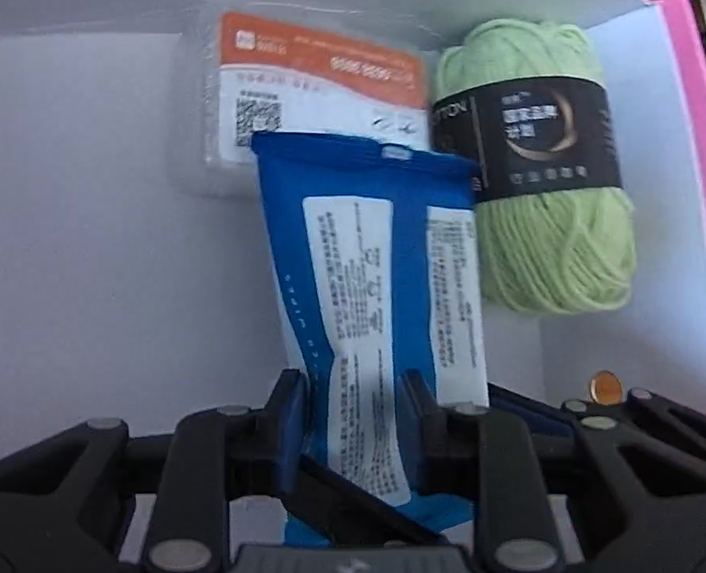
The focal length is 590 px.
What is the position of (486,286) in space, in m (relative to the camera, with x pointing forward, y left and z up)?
(0.215, -0.049, 0.000)

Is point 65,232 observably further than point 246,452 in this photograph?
Yes

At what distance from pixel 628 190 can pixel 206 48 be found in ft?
0.59

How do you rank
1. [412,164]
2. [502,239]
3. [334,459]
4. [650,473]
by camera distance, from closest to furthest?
1. [650,473]
2. [334,459]
3. [412,164]
4. [502,239]

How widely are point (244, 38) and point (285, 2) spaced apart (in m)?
0.02

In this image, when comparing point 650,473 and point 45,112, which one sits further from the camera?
point 45,112

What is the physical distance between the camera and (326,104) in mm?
178

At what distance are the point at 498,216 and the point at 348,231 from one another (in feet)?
0.22

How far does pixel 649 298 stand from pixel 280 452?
0.640 feet

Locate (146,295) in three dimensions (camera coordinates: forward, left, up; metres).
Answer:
(0.177, 0.065, -0.003)

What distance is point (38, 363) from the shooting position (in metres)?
0.16

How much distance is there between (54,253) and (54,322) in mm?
21

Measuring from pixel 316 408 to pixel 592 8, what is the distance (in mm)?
187

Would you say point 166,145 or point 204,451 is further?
point 166,145

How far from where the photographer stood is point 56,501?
0.222ft

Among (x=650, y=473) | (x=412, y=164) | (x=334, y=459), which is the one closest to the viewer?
(x=650, y=473)

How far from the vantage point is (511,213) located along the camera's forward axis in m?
0.20

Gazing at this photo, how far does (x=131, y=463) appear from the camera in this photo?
9.2 centimetres

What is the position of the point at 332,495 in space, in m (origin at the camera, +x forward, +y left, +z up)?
(0.124, 0.004, -0.046)

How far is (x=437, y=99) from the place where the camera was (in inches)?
8.43

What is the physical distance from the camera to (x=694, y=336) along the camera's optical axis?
21.7 cm

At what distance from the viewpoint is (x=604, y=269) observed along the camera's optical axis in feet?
0.67

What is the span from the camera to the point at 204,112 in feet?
0.53
